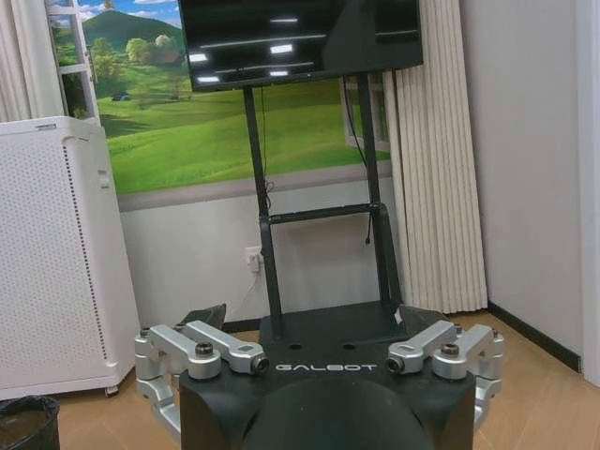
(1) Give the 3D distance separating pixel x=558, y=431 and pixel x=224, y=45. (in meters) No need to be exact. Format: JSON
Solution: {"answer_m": 1.7}
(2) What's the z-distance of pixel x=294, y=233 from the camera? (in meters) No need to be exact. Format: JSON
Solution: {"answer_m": 1.9}
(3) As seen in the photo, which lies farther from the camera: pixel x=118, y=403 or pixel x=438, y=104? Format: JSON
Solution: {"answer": "pixel x=438, y=104"}
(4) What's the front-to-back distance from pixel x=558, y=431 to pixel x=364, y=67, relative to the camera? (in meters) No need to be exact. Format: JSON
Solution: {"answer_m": 0.5}
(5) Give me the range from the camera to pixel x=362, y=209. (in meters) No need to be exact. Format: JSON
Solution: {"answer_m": 1.6}
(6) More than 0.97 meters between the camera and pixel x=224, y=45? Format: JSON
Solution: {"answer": true}
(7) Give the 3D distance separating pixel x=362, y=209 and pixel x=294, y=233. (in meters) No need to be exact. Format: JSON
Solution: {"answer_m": 0.4}
